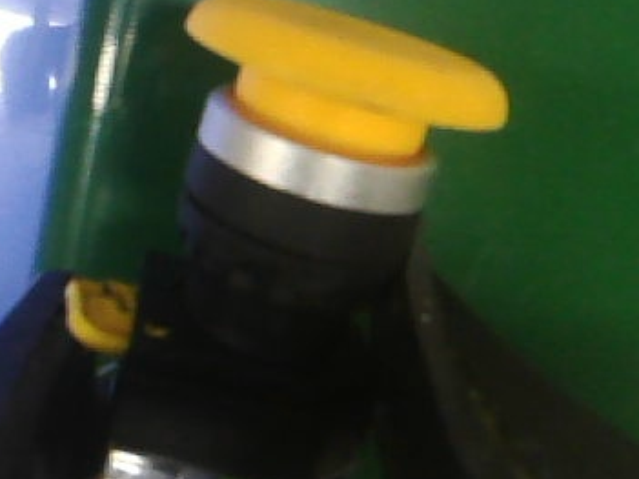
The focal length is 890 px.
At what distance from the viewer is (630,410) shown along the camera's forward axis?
7.27 inches

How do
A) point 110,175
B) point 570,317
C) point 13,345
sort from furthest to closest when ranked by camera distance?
point 570,317 > point 110,175 > point 13,345

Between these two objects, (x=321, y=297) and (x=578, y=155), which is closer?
(x=321, y=297)

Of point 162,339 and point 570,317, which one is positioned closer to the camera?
point 162,339

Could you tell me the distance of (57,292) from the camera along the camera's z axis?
0.113m

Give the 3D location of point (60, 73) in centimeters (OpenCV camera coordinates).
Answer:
(-6.2, -3.9, 20.8)

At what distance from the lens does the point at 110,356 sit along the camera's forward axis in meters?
0.118

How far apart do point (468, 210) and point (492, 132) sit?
0.050 feet

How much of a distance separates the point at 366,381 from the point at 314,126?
0.108 ft

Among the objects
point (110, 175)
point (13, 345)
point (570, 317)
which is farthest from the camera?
point (570, 317)

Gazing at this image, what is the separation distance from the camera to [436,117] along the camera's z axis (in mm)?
105

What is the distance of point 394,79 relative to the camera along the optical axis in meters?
0.101

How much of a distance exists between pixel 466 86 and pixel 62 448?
0.062 meters

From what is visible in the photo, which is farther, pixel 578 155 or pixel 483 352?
pixel 578 155

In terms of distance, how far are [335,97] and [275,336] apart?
29 mm

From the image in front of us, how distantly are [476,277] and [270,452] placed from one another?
74mm

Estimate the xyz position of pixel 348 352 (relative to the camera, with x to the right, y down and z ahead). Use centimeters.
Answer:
(0.4, 1.4, 11.5)

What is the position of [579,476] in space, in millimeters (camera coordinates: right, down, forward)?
(21, 19, 78)

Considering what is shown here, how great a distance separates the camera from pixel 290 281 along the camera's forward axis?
105 mm

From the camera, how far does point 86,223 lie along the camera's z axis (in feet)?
0.508

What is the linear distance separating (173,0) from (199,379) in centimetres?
7.2

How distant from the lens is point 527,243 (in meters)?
0.173

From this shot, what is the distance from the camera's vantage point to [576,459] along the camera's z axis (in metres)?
0.081
